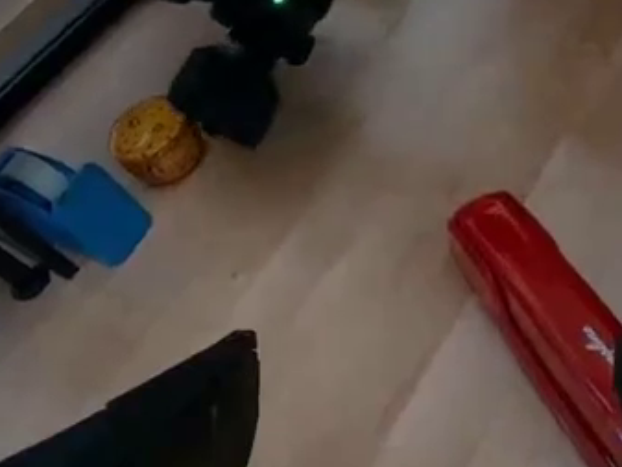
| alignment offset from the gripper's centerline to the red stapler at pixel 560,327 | 69 mm to the right, 67 mm down |
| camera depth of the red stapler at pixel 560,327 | 267 mm |
